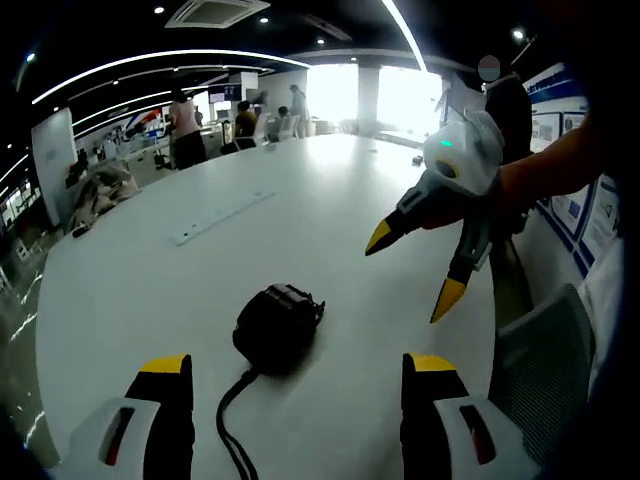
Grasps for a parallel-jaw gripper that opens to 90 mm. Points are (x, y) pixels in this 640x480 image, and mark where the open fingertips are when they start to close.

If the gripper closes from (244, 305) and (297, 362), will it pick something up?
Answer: Yes

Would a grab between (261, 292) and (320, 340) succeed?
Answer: Yes

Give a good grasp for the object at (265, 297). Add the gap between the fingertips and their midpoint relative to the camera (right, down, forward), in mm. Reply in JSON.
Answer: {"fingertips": [[240, 307], [307, 354]], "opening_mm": 85, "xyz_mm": [-34, 71, 188]}

